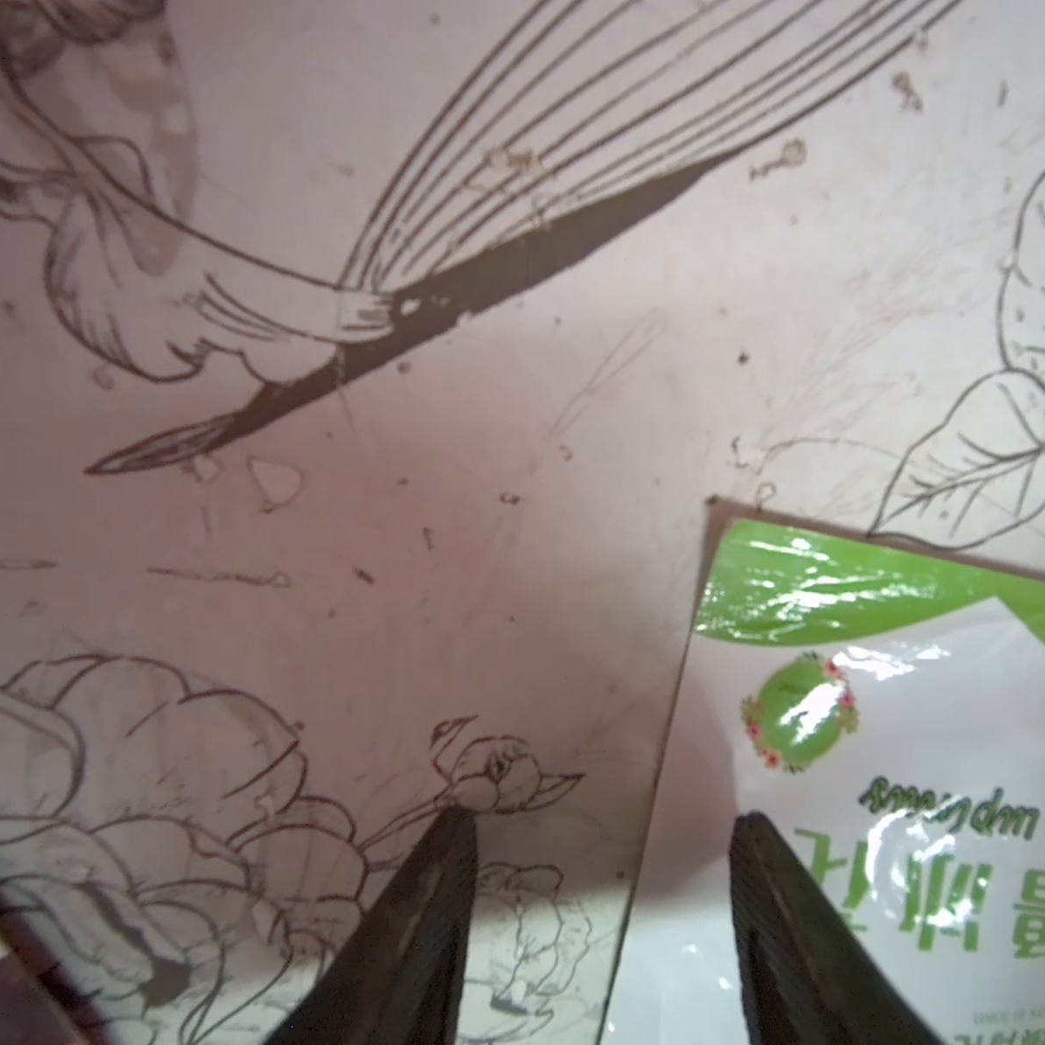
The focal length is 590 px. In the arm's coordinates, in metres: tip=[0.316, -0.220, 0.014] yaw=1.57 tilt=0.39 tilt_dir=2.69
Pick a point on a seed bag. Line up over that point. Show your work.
Seed bag: at (900, 694)
Going straight down, the gripper lands at: (605, 825)
Gap right in the image ≈ 0.052 m
Gap up in the image ≈ 0.019 m
Image right, in the arm's axes = (cos(yaw), sin(yaw)) = (cos(1.57), sin(1.57)) = (0.001, 1.000)
Image up, in the arm's axes = (-sin(yaw), cos(yaw)) = (-1.000, 0.001)
Move = gap right × image right + gap up × image up = 0.052 × (0.001, 1.000) + 0.019 × (-1.000, 0.001) = (-0.019, 0.052) m
Goal = tip + move = (0.316, -0.220) + (-0.019, 0.052) = (0.297, -0.168) m
Length of the move = √((-0.019)² + 0.052²) = 0.055 m
Lined up to begin with (within 0.02 m)? 0.055 ≥ 0.02, so no
